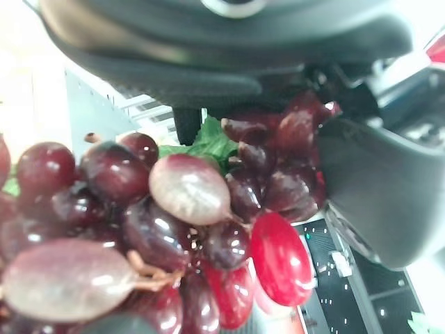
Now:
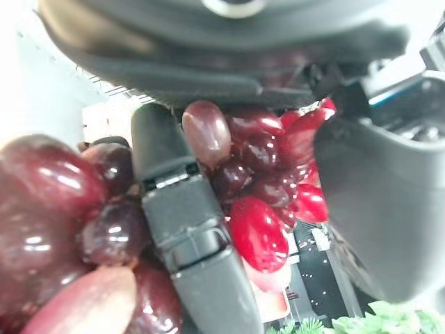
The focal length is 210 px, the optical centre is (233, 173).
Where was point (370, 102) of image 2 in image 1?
moved
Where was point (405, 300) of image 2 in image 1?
out of view
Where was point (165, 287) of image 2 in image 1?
out of view
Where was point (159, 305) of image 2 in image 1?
out of view
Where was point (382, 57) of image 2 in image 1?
on the gripper
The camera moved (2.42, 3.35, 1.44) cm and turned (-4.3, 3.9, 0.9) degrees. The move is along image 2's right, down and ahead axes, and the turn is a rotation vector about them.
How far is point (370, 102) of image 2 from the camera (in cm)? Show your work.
Same point in image 1: it moved, so can't triangulate
Estimated depth ≈ 5.4 cm
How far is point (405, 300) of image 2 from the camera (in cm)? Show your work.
Same point in image 1: out of view, so can't triangulate
Estimated depth ≈ 7.1 cm
